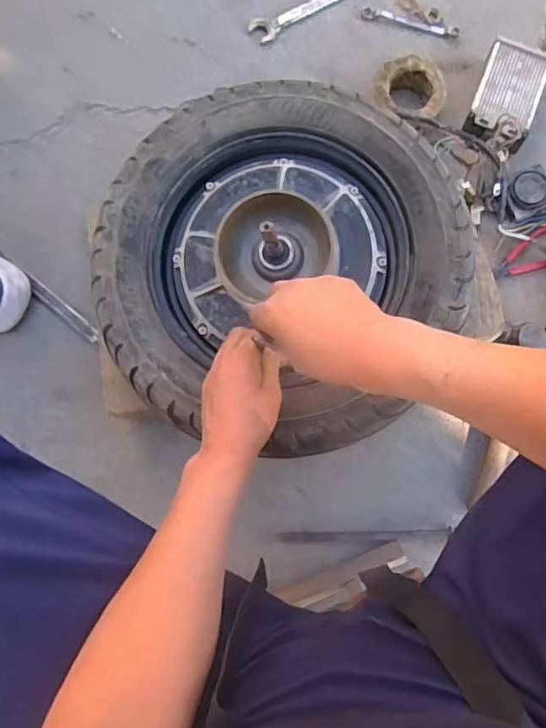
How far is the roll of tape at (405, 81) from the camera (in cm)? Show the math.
Edge pixels: (373, 87), (446, 87)
Actual size parallel to the image plane ≈ 10.0 cm
Size in the image = 446 - 373 = 73 px
Focal length ≈ 550 px
Depth = focal length · actual size / size in the image = 550 · 10.0 / 73 = 75.3 cm
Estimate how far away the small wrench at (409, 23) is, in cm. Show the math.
Edge pixels: (360, 11), (458, 34)
Actual size parallel to the image plane ≈ 14.2 cm
Size in the image = √((458 - 360)² + (34 - 11)²) = 101 px
Depth = focal length · actual size / size in the image = 550 · 14.2 / 101 = 77.3 cm
